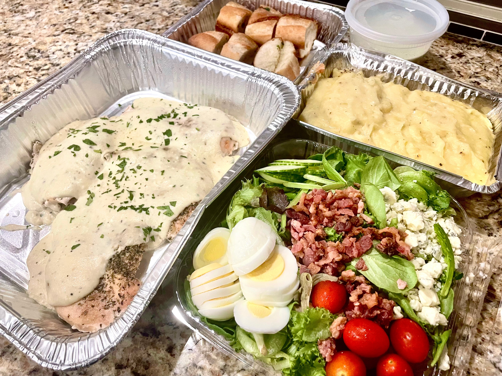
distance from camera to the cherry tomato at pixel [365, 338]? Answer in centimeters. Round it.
28

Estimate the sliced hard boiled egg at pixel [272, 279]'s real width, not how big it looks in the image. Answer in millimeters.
45

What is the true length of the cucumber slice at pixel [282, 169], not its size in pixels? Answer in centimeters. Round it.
4

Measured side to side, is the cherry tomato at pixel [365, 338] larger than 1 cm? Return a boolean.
True

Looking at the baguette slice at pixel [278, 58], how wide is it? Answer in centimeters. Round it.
5

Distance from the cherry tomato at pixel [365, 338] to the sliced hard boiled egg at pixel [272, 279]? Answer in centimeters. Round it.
7

